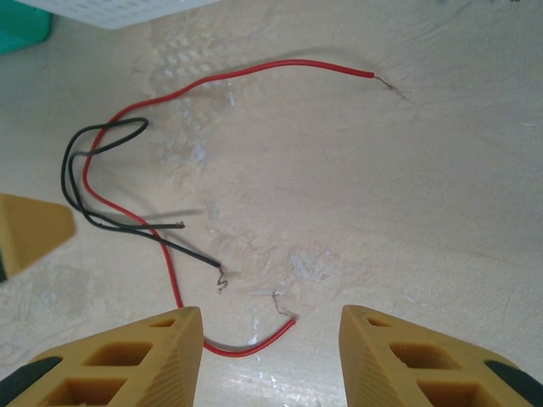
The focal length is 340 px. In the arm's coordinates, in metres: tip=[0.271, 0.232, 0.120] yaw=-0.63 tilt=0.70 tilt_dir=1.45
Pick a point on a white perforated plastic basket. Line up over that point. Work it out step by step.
White perforated plastic basket: at (112, 14)
Going straight down, the gripper lands at: (343, 282)
Offset right in the picture ≈ -0.153 m
Offset up in the picture ≈ 0.184 m
Picture right, in the arm's axes = (cos(yaw), sin(yaw)) = (cos(-0.63), sin(-0.63)) = (0.808, -0.589)
Picture up, in the arm's axes = (-sin(yaw), cos(yaw)) = (0.589, 0.808)
Move = offset right * picture right + offset up * picture up = -0.153 * (0.808, -0.589) + 0.184 * (0.589, 0.808) = (-0.015, 0.239) m
Goal = tip + move = (0.271, 0.232) + (-0.015, 0.239) = (0.256, 0.471) m
Length of the move = sqrt((-0.015)^2 + 0.239^2) = 0.239 m
Lined up already (within 0.02 m)? 0.239 >= 0.02, so no
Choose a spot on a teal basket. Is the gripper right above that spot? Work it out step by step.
Teal basket: at (25, 25)
Going straight down, the gripper lands at: (343, 282)
Offset right in the picture ≈ -0.261 m
Offset up in the picture ≈ 0.209 m
Picture right, in the arm's axes = (cos(yaw), sin(yaw)) = (cos(-0.63), sin(-0.63)) = (0.808, -0.589)
Picture up, in the arm's axes = (-sin(yaw), cos(yaw)) = (0.589, 0.808)
Move = offset right * picture right + offset up * picture up = -0.261 * (0.808, -0.589) + 0.209 * (0.589, 0.808) = (-0.088, 0.323) m
Goal = tip + move = (0.271, 0.232) + (-0.088, 0.323) = (0.183, 0.555) m
Length of the move = sqrt((-0.088)^2 + 0.323^2) = 0.335 m
Lined up (within 0.02 m)? 0.335 >= 0.02, so no
